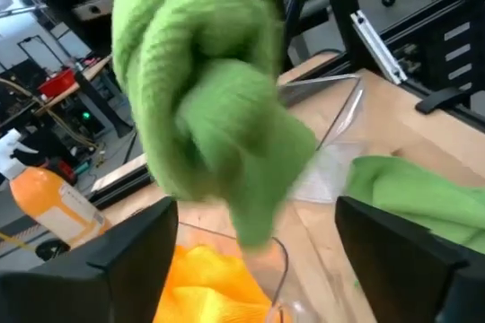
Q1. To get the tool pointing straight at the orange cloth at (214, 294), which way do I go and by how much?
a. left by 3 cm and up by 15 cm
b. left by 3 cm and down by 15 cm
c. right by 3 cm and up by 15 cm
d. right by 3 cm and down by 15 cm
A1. b

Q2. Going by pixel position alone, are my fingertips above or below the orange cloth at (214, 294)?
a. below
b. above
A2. b

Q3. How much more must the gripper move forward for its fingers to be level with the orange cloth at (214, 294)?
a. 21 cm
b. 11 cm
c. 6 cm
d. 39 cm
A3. b

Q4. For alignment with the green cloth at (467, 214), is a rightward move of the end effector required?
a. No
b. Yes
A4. b

